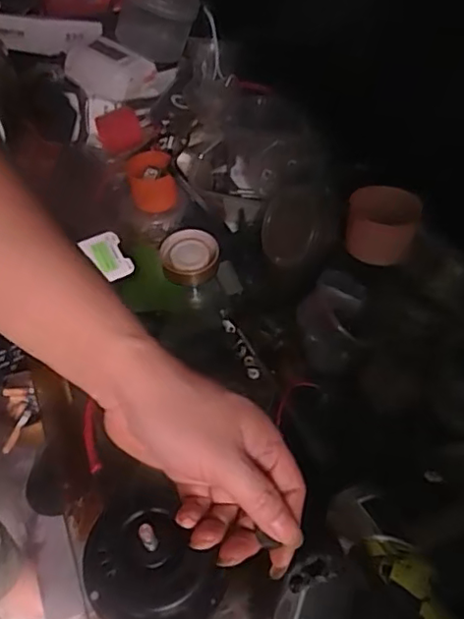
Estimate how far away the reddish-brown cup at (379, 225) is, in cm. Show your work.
Opposite edges: (382, 185), (382, 266)
Real size: about 7.4 cm
Apparent size = 266 - 185 = 81 px
Focal length: about 600 px
Distance from the camera = focal length * real size / apparent size = 600 * 7.4 / 81 = 54.8 cm
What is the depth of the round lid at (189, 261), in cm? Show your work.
Opposite edges: (158, 256), (219, 256)
Real size: about 6.5 cm
Apparent size = 219 - 158 = 61 px
Distance from the camera = focal length * real size / apparent size = 600 * 6.5 / 61 = 63.9 cm
